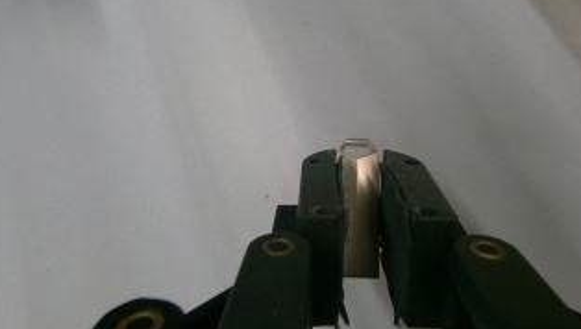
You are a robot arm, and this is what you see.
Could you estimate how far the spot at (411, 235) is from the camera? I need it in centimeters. approximately 7.0cm
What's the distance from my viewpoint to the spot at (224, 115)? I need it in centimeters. approximately 15.7cm
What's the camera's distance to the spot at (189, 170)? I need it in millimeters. approximately 151mm
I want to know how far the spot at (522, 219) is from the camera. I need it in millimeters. approximately 127mm
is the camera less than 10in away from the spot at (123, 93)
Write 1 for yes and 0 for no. 1
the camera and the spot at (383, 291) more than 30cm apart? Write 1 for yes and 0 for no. 0
